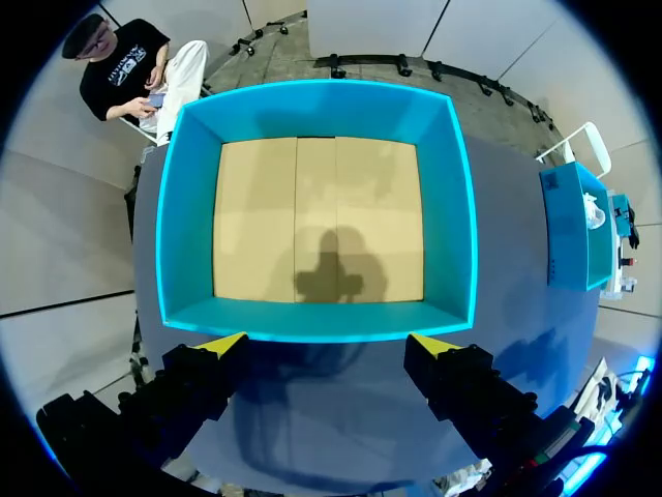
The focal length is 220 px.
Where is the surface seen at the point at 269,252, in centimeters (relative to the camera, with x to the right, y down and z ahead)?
(-9.5, -0.2, 33.9)

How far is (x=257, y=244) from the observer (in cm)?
33.9

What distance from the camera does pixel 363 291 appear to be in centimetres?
34.0

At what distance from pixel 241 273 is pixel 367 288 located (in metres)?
0.21

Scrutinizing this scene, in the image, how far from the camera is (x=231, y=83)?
109.6 cm

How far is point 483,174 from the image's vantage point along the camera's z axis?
34.6cm

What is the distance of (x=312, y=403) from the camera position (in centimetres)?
34.5

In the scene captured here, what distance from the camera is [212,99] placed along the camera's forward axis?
210 millimetres

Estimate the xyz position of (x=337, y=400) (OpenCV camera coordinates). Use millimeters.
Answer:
(16, 275, 345)

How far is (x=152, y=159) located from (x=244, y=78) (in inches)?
51.39

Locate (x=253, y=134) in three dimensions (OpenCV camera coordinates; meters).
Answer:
(-0.129, -0.205, 0.320)

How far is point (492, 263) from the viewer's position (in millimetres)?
347

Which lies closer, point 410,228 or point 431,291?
point 431,291

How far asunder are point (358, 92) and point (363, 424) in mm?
569

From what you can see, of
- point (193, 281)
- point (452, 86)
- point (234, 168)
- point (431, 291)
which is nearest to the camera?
point (193, 281)

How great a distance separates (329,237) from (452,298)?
20.2 cm

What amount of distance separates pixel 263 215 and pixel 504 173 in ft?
1.68

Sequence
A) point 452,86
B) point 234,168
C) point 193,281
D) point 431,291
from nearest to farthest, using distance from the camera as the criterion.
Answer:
1. point 193,281
2. point 431,291
3. point 234,168
4. point 452,86

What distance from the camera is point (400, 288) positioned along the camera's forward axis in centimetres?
34.0

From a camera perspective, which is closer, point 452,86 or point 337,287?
point 337,287

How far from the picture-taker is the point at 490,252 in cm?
34.7

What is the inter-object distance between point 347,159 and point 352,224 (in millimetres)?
110

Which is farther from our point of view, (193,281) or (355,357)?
(355,357)
